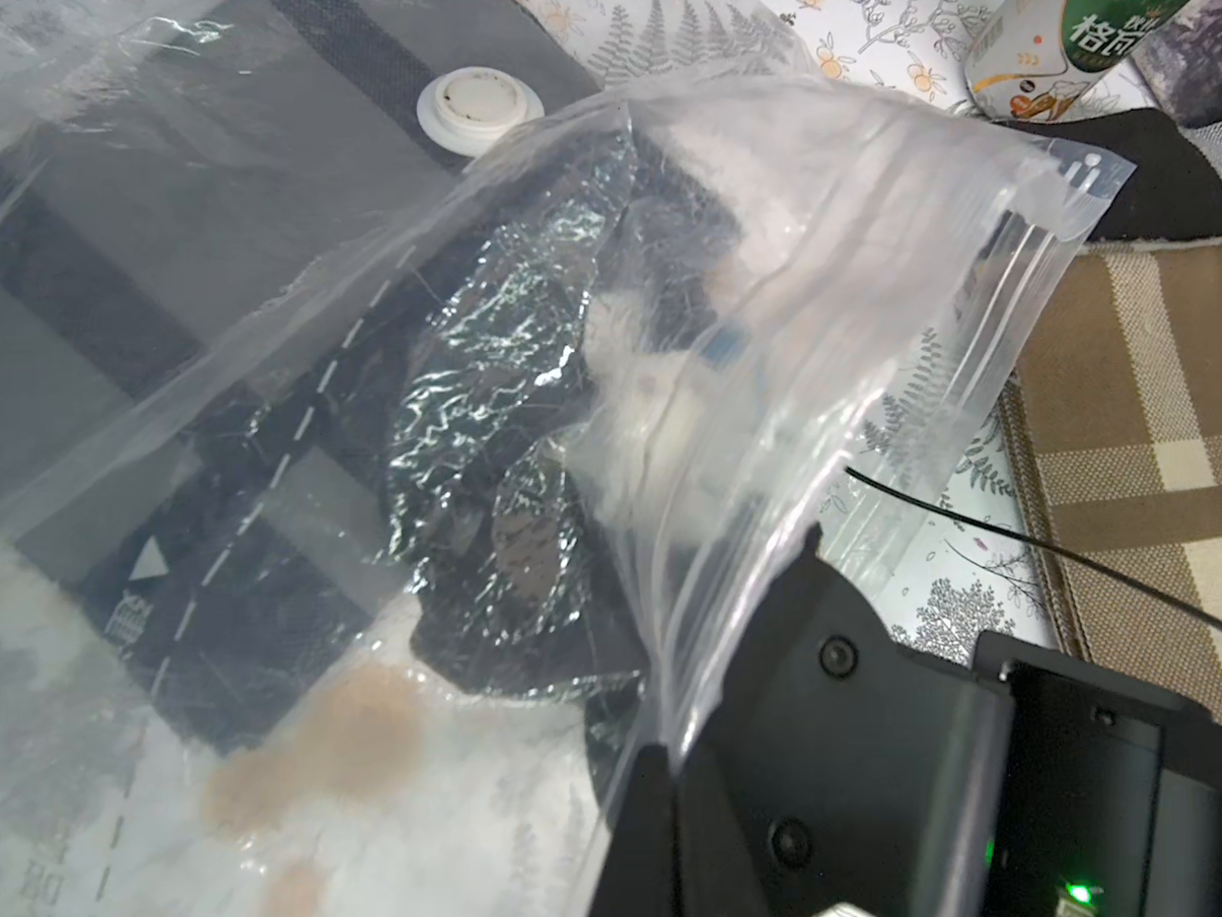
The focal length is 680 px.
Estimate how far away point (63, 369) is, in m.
0.27
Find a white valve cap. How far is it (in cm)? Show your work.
Pixel: (478, 106)
Edges: (429, 136), (516, 78)
Size in pixels = sqrt((516 - 429)^2 + (136 - 78)^2) = 105 px
Physical size ≈ 5.1 cm
Depth = focal length * physical size / size in pixels = 680 * 5.1 / 105 = 33.0 cm
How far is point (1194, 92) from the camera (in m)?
0.43
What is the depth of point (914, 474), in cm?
33.9
